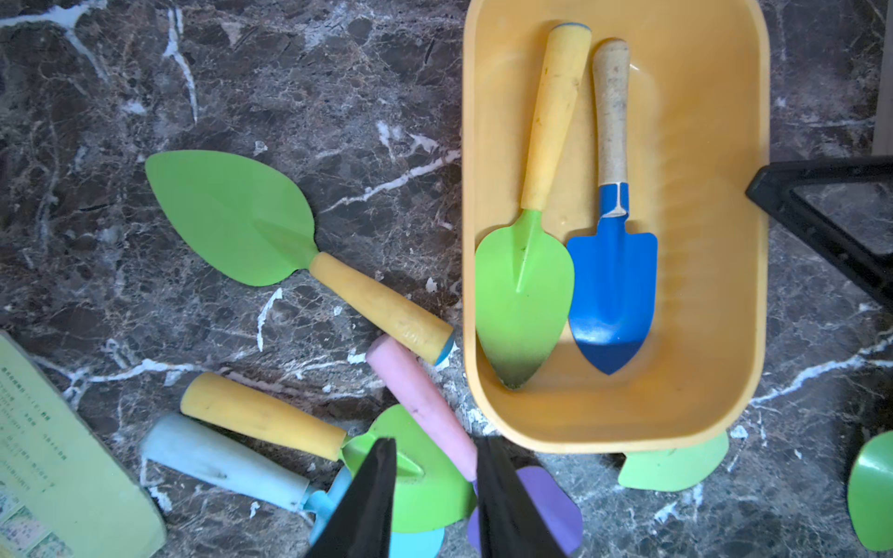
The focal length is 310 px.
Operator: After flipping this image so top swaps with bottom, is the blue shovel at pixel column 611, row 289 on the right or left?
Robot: Right
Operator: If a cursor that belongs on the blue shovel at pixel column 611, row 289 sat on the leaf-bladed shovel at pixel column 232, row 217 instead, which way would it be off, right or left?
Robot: Left
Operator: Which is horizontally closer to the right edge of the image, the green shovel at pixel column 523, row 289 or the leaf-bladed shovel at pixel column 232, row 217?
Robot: The green shovel
